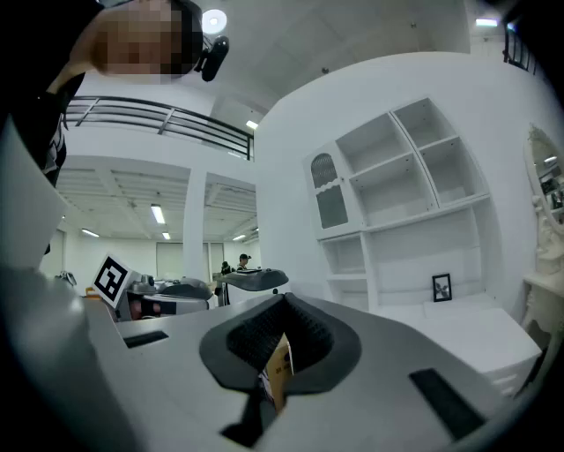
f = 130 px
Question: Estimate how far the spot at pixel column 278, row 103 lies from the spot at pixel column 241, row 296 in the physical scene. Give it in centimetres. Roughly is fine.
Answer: 295

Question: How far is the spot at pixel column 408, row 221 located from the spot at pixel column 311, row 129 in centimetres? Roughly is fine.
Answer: 138

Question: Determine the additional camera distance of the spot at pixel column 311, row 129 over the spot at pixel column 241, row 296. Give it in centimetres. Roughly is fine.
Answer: 40

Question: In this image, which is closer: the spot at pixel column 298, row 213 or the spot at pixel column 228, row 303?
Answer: spot at pixel column 228, row 303

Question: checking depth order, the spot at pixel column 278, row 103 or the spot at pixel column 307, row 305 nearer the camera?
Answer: spot at pixel column 307, row 305

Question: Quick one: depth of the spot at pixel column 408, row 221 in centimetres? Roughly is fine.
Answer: 54

